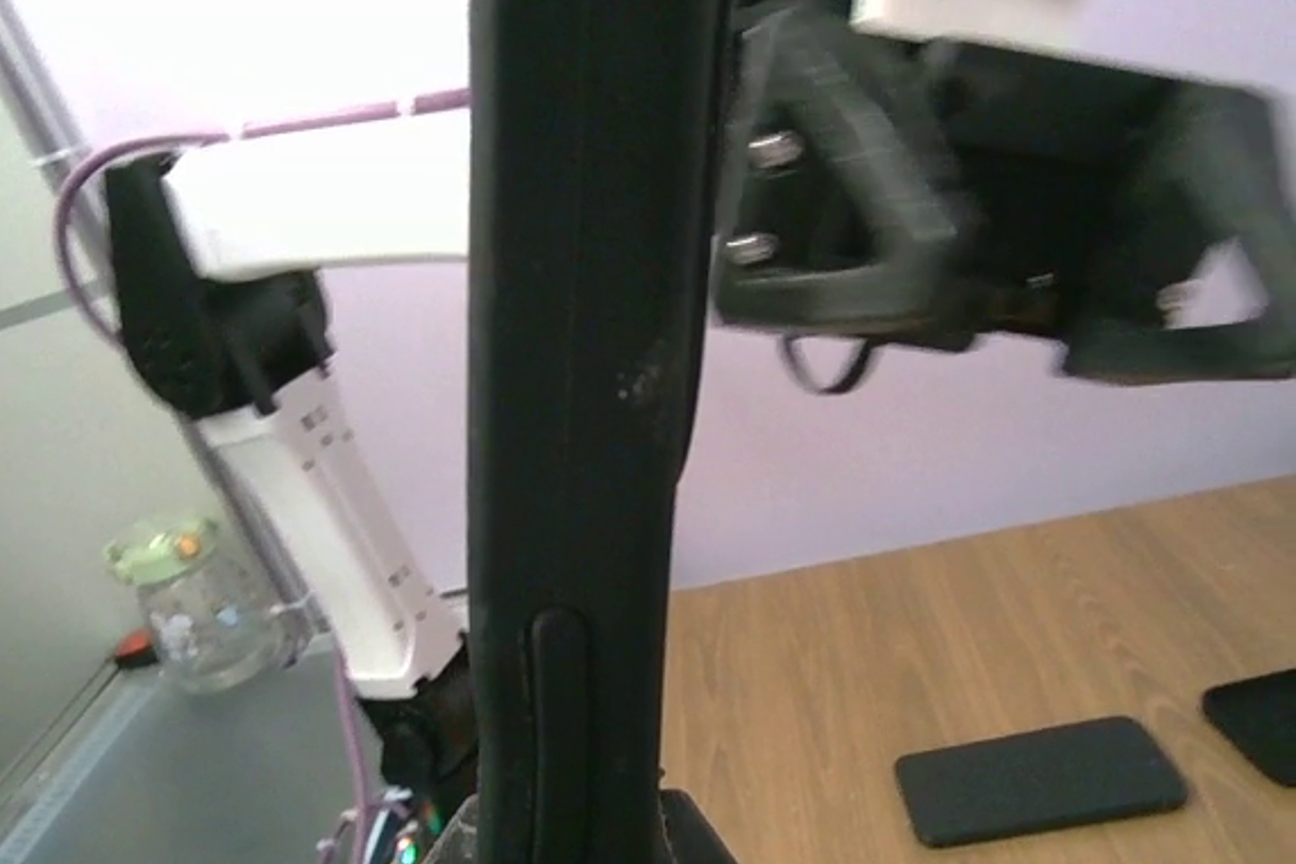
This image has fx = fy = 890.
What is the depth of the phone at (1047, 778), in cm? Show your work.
True size ~ 14.6 cm
Edges: (907, 802), (1167, 759)
Apparent size = sqrt((1167 - 907)**2 + (802 - 759)**2) = 264 px
Depth = focal length * true size / apparent size = 890 * 14.6 / 264 = 49.2 cm
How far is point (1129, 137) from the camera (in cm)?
19.3
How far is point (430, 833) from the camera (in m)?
0.608
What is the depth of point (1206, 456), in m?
0.758
